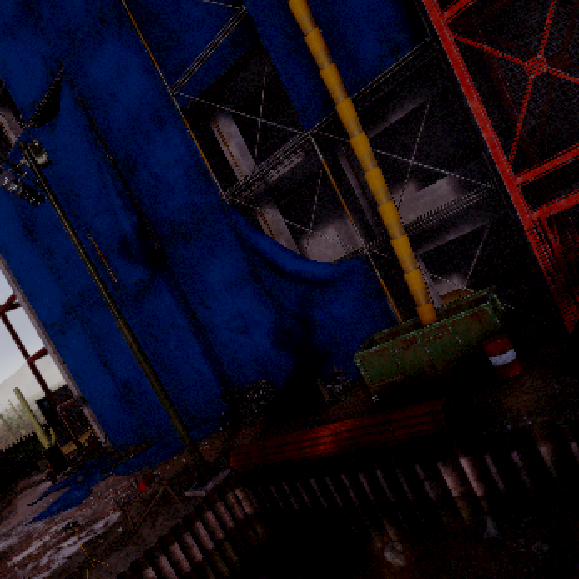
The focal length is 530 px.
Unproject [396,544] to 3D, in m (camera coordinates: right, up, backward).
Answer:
(2.55, -6.10, -12.34)

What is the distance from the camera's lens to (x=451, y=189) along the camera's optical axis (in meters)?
17.8

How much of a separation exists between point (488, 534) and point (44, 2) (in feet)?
77.0

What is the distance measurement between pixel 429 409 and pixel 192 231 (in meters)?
12.7

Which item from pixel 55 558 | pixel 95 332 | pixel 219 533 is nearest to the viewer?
pixel 219 533

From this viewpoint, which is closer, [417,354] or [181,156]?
[417,354]

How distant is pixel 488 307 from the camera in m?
13.8

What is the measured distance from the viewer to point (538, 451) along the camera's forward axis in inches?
402

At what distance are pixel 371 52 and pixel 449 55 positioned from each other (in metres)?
2.66

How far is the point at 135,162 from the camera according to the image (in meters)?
21.6

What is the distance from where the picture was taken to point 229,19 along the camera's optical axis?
18.5 metres

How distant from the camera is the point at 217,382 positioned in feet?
75.7

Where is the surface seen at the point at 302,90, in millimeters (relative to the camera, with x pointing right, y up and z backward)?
(243, 5647, -17283)

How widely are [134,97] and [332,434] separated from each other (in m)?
14.7

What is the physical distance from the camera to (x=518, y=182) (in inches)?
551

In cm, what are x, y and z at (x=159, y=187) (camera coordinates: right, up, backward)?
(-517, 384, -2140)

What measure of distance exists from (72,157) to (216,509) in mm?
16381

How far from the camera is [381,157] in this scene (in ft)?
75.1

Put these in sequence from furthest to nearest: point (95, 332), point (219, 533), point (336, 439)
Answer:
point (95, 332), point (219, 533), point (336, 439)

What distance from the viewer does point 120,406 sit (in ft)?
91.1

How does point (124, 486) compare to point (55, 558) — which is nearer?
point (55, 558)

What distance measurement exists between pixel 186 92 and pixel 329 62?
19.8 feet

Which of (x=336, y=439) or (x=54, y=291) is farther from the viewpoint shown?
(x=54, y=291)
